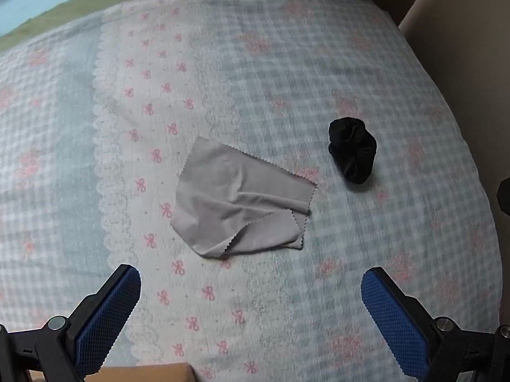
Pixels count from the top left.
### Check whether the grey cloth at <238, 202> measures more than 31 centimetres from side to side.
no

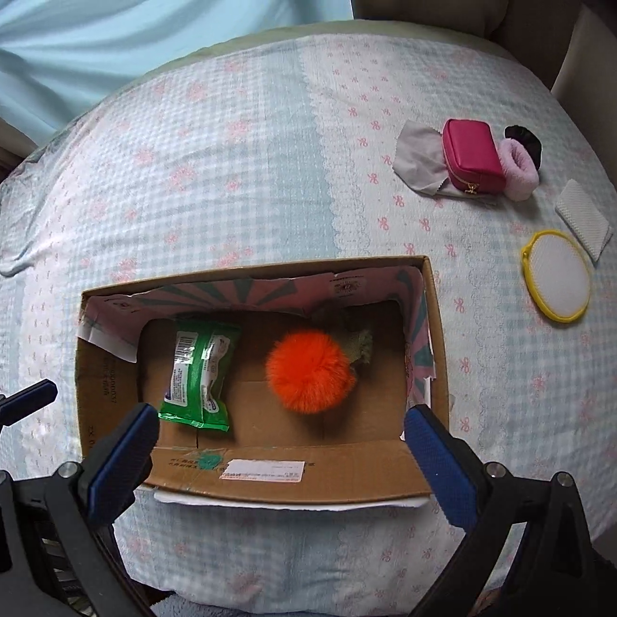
### Check whether the orange pom-pom at <308, 371> measures more than 10 centimetres from side to side.
no

